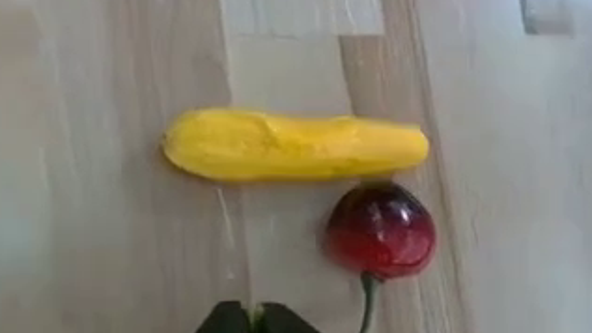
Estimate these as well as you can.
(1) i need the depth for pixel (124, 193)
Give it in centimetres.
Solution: 13.4 cm
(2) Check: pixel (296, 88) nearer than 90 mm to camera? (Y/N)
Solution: N
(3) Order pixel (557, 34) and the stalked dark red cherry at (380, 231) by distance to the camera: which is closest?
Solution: The stalked dark red cherry at (380, 231)
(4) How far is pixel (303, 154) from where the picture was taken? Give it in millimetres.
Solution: 141 mm
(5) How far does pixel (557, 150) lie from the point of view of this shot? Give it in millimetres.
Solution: 180 mm
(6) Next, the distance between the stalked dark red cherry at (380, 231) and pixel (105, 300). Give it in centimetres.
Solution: 6.3 cm
